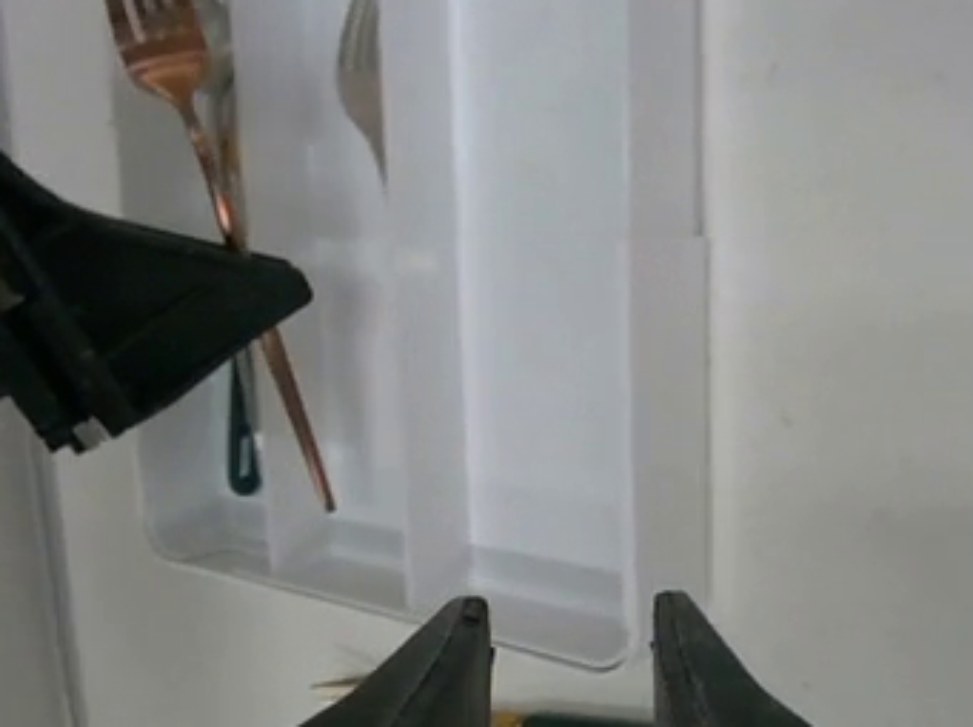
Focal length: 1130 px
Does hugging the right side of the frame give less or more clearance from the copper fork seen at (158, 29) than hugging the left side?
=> More.
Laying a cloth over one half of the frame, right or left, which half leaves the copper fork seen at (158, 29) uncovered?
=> Right.
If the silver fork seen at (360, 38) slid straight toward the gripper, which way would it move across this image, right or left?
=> Right.
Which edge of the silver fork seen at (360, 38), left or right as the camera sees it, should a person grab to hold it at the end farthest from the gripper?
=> Left.
